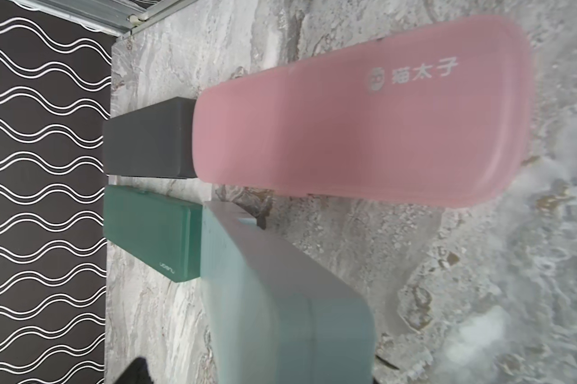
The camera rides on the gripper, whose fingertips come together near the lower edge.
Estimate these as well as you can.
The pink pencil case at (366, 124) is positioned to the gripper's right.
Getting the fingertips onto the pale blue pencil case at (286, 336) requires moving 0.8 cm to the right, 3.6 cm up and 1.8 cm back.
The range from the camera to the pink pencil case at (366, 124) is 15.4 cm.
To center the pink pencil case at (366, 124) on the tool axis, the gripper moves 5.9 cm to the right and 5.2 cm up.
